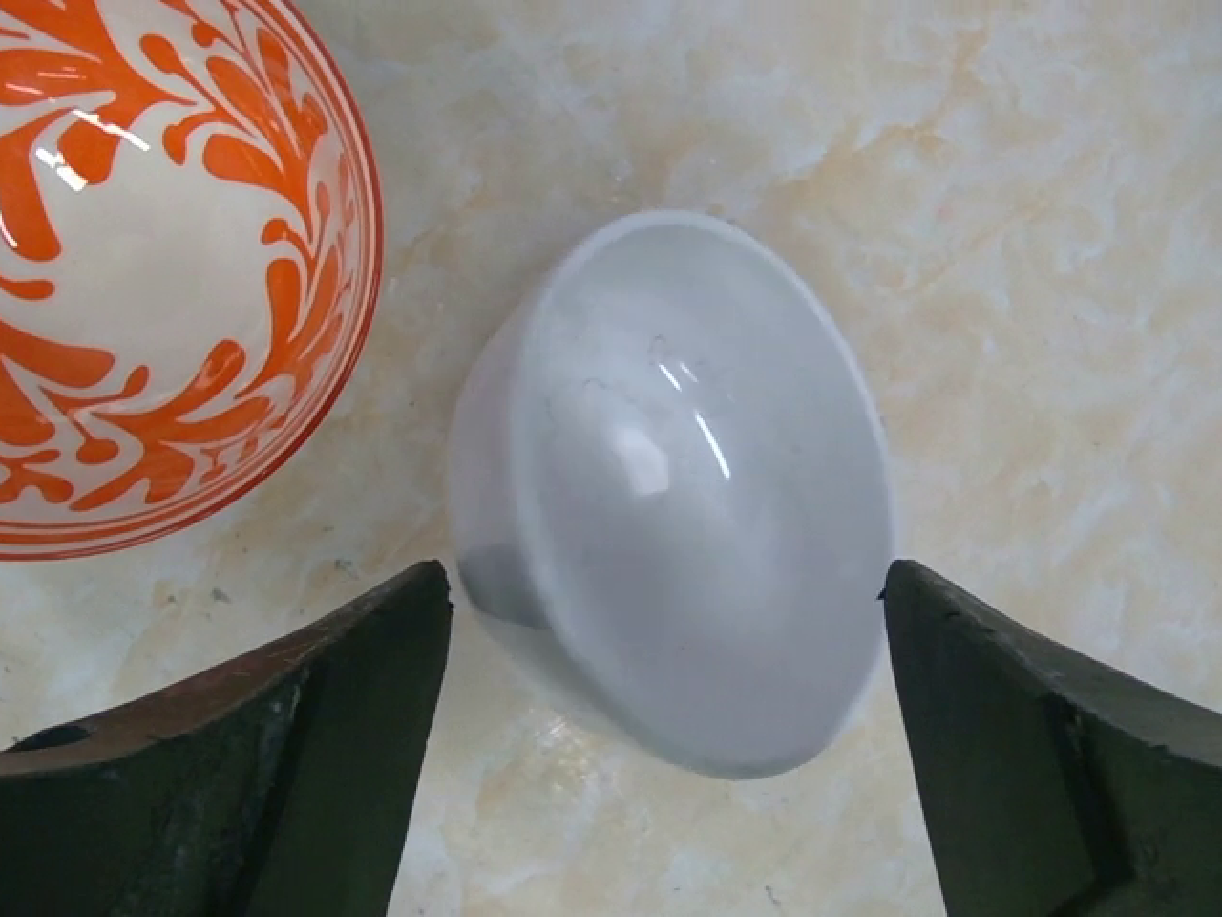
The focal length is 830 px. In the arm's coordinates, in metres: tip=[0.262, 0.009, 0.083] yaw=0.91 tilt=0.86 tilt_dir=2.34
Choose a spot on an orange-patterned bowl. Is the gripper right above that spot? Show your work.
Orange-patterned bowl: at (88, 287)
Going straight down, the gripper lands at: (630, 536)
Error right in the picture ≈ -0.121 m
Error up in the picture ≈ 0.058 m
Picture right, in the arm's axes = (cos(yaw), sin(yaw)) = (cos(0.91), sin(0.91)) = (0.614, 0.790)
Picture up, in the arm's axes = (-sin(yaw), cos(yaw)) = (-0.790, 0.614)
Move = error right × picture right + error up × picture up = -0.121 × (0.614, 0.790) + 0.058 × (-0.790, 0.614) = (-0.120, -0.060) m
New position = tip + move = (0.262, 0.009) + (-0.120, -0.060) = (0.142, -0.051) m
Length of the move = √((-0.120)² + (-0.060)²) = 0.134 m
Lined up (within 0.02 m)? 0.134 ≥ 0.02, so no
